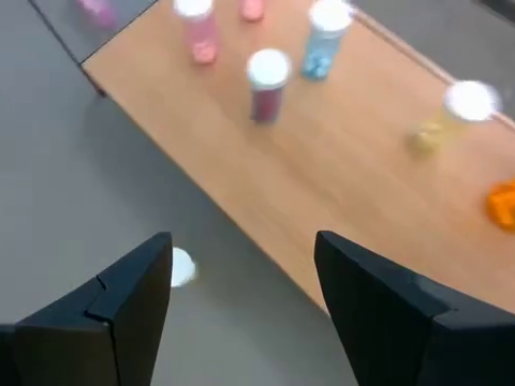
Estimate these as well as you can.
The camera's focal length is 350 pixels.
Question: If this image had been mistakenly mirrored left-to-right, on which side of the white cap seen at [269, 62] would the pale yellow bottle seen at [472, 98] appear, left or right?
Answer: Left.

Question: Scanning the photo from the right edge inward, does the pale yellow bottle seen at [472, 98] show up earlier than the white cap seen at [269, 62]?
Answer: Yes.

